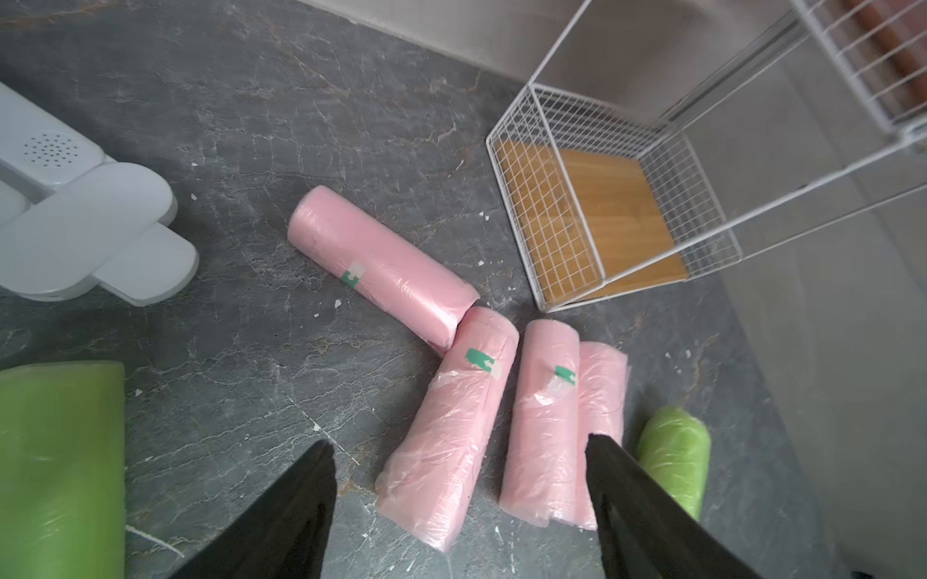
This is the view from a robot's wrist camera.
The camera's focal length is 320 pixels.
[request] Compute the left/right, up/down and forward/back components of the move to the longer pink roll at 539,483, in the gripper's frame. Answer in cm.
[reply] 5.1 cm to the right; 12.6 cm down; 7.3 cm forward
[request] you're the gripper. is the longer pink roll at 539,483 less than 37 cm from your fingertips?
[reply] yes
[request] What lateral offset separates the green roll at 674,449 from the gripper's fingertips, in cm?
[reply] 19.1 cm to the right
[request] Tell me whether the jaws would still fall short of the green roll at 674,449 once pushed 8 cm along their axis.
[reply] yes
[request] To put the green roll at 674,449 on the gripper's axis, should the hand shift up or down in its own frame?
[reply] down
